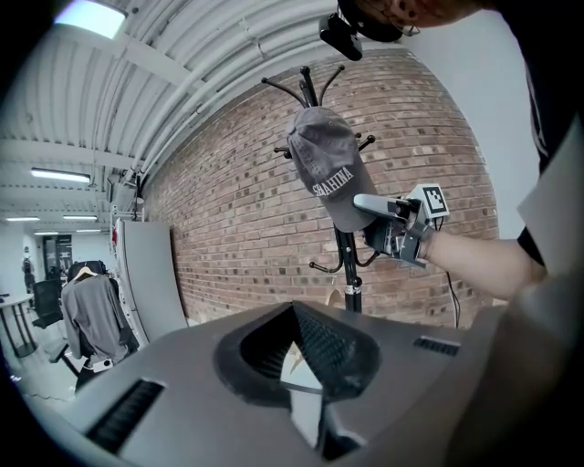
Distance (the surface at x=254, y=224, the surface at x=264, y=113) ... 866 millimeters.
the surface at x=207, y=153 minus the surface at x=259, y=109 depth ... 225 millimeters.
spatial distance the surface at x=286, y=299 to the surface at x=408, y=142 ... 1148 millimeters.
the surface at x=254, y=224 observed depth ... 883 millimeters.
range the surface at x=259, y=109 to the surface at x=197, y=236 ... 1222 millimeters.
the surface at x=408, y=142 distance to camera ... 527 millimeters.
viewer distance to the surface at x=264, y=113 ... 852 millimeters.
the surface at x=197, y=236 camera depth ... 1138 millimeters.
